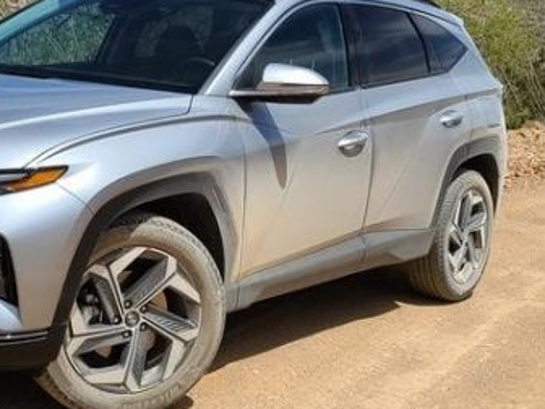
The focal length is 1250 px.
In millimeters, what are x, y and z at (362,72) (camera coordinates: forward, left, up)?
(6072, -438, 644)

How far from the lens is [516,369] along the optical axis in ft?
19.6

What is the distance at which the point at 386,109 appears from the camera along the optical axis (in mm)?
6097

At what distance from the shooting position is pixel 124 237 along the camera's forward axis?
15.1 feet

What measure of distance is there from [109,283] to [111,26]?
1561 millimetres

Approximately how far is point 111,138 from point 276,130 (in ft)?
3.14

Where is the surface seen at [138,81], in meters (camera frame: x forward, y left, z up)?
(5.22, 0.56, 0.51)

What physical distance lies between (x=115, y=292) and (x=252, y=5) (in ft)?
5.29

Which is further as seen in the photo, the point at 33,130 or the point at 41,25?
the point at 41,25

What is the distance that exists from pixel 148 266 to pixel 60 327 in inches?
20.7

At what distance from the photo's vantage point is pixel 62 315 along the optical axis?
4.43 metres

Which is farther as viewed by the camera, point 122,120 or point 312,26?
point 312,26

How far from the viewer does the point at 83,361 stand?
189 inches

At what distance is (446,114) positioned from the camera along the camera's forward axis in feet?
21.8

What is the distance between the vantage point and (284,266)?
5531 mm

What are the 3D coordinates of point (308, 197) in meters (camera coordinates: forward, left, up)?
(5.55, -0.16, 0.03)

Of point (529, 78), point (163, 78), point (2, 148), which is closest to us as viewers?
point (2, 148)

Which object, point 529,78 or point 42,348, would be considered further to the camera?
point 529,78

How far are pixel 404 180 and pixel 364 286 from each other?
4.25 feet

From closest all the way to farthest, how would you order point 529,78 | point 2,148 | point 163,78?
1. point 2,148
2. point 163,78
3. point 529,78

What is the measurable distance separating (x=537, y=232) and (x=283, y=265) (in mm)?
4391

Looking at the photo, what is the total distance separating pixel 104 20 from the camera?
580cm

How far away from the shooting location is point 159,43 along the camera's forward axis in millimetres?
5525
